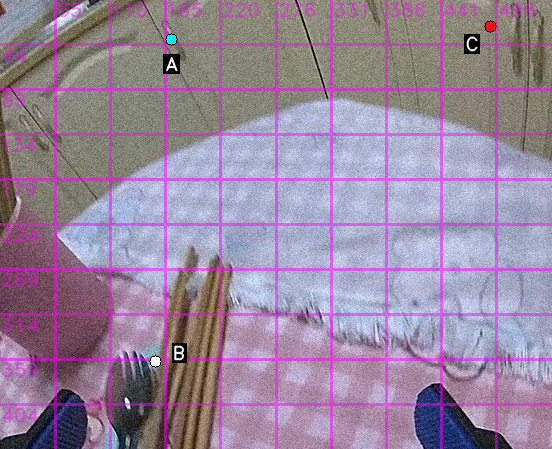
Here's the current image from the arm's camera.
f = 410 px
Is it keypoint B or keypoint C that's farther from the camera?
keypoint C
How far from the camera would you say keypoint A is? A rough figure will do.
1.08 metres
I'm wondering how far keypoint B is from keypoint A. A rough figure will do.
1.06 metres
